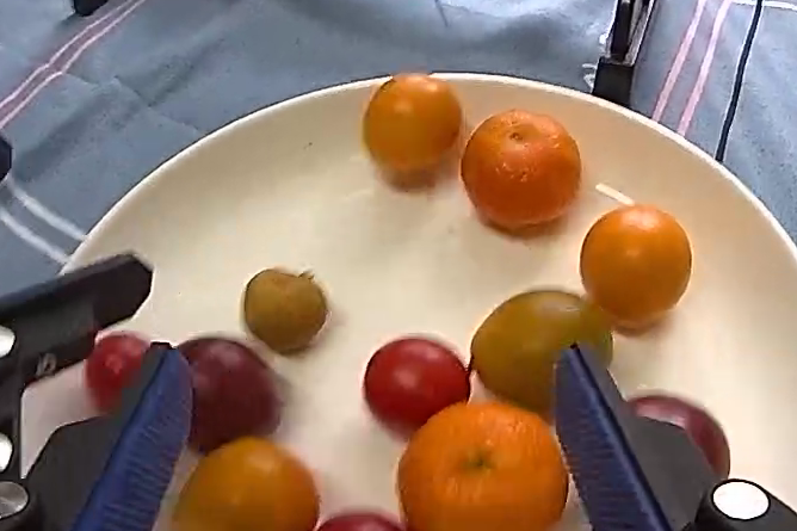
open gripper how much for the yellow-orange tomato at (413,118)? -> It measures about 39 millimetres.
Find the distance between the orange fruit at (479,480) and the camera. -> Looks like 166 millimetres.
